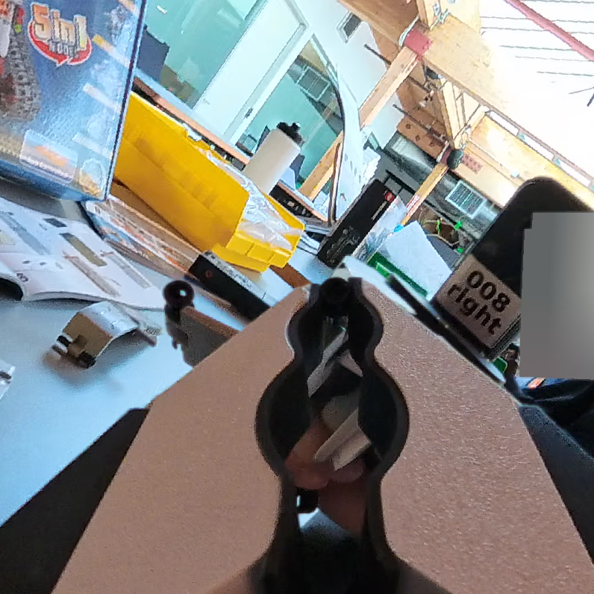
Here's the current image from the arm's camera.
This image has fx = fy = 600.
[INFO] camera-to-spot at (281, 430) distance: 10.0 cm.
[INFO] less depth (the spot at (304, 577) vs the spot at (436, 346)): The spot at (436, 346).
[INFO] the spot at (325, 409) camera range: 23.2 cm.
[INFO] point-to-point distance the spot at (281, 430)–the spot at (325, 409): 13.5 cm.
